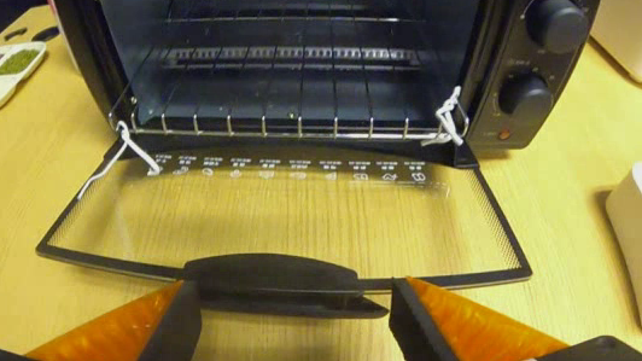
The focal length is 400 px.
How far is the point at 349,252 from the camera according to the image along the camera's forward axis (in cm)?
25.6

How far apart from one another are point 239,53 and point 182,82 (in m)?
0.060

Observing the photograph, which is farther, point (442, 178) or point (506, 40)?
point (442, 178)

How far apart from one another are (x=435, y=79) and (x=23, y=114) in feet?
1.422

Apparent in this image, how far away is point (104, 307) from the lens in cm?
23.0

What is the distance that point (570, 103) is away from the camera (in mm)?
357

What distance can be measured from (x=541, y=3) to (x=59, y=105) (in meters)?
0.451

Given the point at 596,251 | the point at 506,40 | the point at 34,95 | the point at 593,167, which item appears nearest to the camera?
the point at 506,40

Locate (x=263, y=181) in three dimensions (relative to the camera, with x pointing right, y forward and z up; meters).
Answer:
(-0.042, 0.292, -0.002)

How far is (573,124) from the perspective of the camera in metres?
0.334

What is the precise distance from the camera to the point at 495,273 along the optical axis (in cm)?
24.0

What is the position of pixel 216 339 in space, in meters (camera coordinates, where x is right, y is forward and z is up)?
(-0.061, 0.220, -0.115)

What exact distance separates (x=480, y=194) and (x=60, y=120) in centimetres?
40.2

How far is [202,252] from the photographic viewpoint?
25.7cm

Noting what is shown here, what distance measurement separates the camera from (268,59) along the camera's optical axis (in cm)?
34.0

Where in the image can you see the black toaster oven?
[326, 27]

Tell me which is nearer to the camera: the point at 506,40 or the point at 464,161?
the point at 506,40

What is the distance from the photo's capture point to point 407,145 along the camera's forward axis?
0.282 metres
